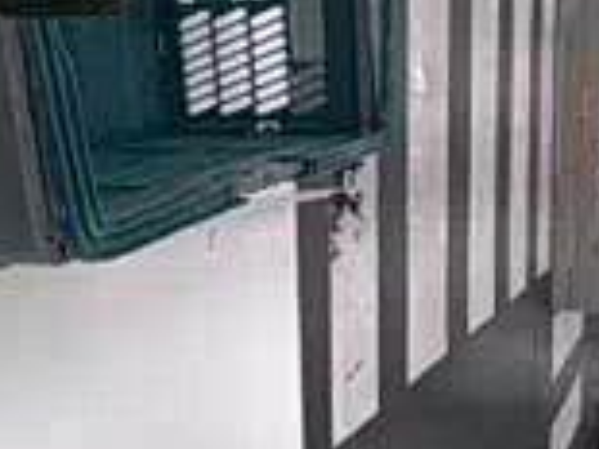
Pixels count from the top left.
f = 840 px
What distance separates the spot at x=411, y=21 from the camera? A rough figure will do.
Around 129 inches
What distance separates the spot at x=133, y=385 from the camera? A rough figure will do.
Around 22 inches
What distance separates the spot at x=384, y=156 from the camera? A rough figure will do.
Around 121 inches
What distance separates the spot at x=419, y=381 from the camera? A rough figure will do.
Around 140 inches
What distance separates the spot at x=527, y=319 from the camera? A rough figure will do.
Around 222 inches
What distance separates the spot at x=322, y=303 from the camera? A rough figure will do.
Around 104 inches
